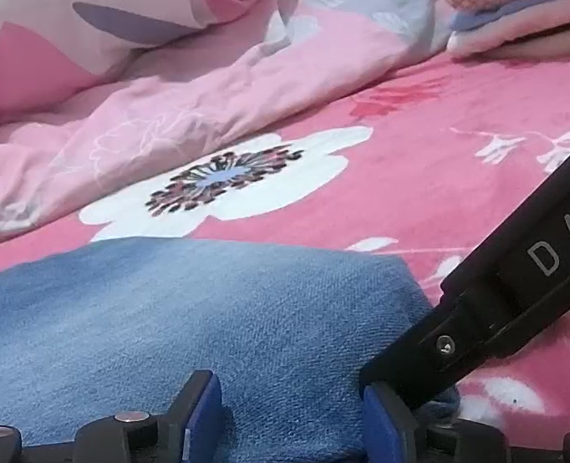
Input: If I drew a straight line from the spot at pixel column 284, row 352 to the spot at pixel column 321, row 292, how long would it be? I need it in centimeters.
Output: About 3.2 cm.
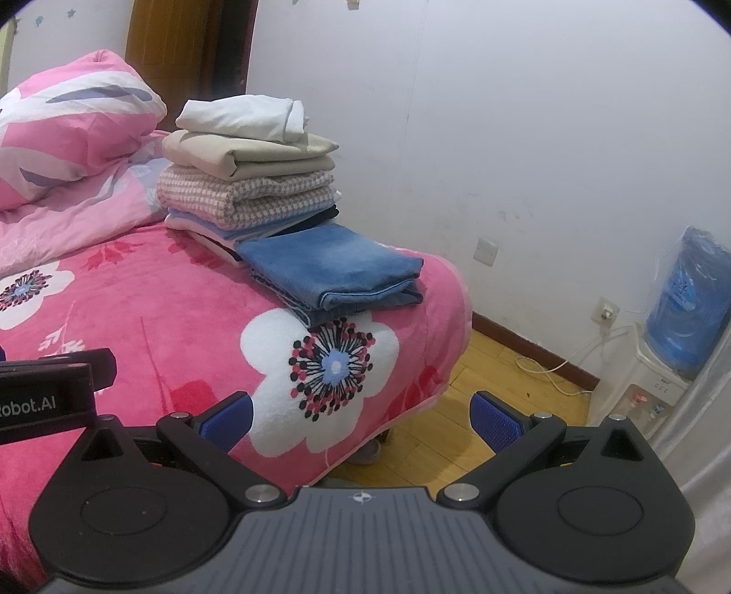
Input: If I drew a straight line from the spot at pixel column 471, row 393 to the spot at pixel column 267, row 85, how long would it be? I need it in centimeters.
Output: About 192.1 cm.
